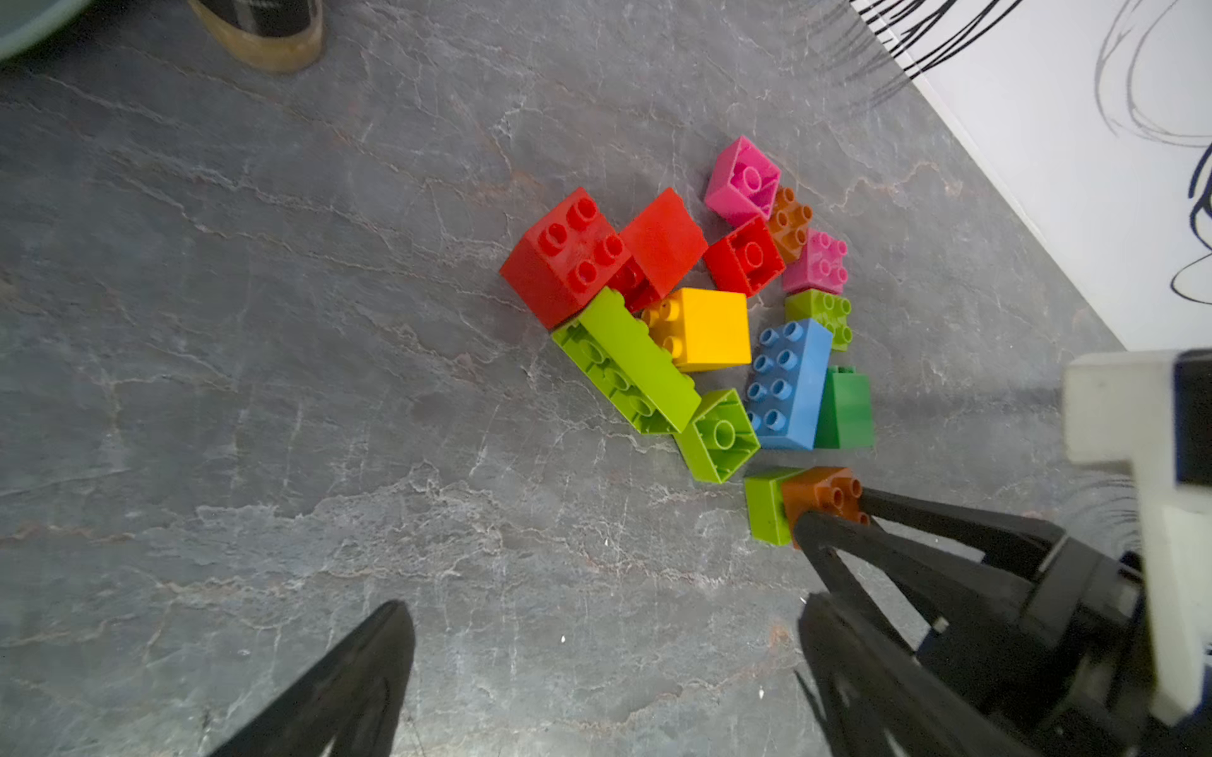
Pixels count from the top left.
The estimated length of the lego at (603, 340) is 6.3 cm.
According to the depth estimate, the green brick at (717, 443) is 20.0 cm from the camera.
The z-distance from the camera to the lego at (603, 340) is 16.6 cm.
